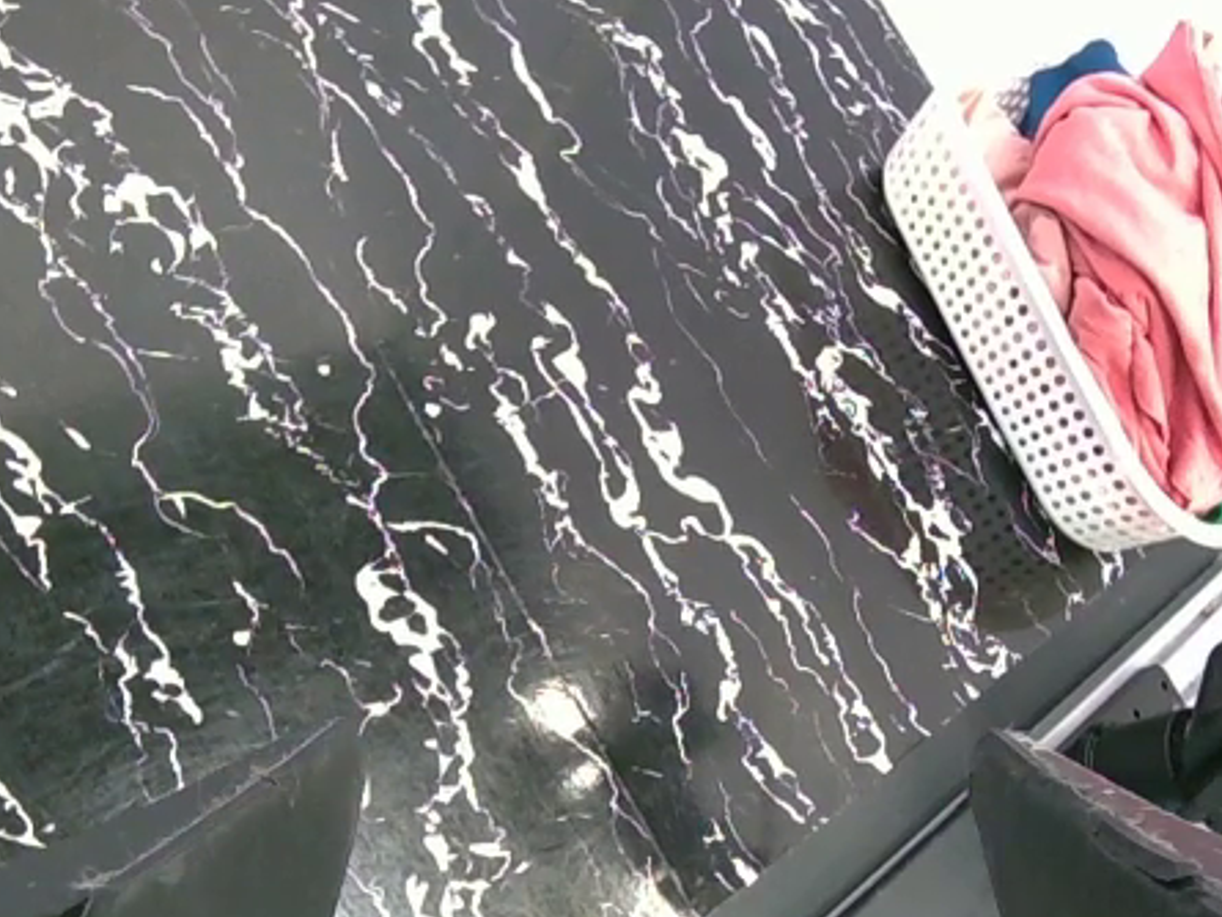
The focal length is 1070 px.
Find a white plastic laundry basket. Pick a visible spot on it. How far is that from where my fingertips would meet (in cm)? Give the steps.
Where the fingertips would meet: at (665, 750), depth ≈ 14.9 cm
White plastic laundry basket: at (1088, 476), depth ≈ 63.1 cm
Ahead = object depth - fingertip depth = 63.1 - 14.9 = 48.2 cm
Right of the fingertips ≈ 24.4 cm
Down from the fingertips ≈ -9.9 cm
Distance = √(ahead² + right² + down²) = √(48.2² + 24.4² + (-9.9)²) = 54.9 cm
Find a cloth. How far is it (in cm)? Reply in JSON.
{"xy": [1198, 319], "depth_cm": 57.6}
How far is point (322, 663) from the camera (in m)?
0.419
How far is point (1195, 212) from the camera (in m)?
0.586
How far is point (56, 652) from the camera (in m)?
0.372
